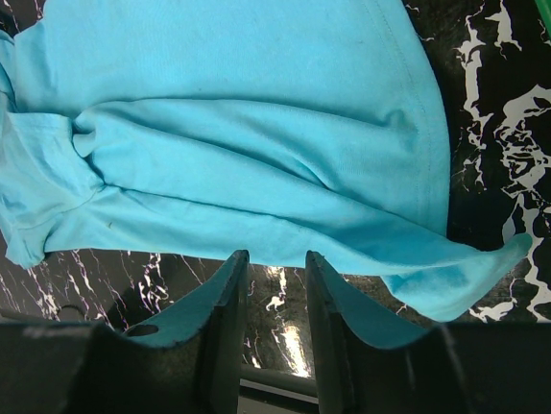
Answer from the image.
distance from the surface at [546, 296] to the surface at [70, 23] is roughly 16 inches
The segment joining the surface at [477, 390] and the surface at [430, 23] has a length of 8 inches.
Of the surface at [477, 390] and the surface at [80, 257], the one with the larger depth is the surface at [80, 257].
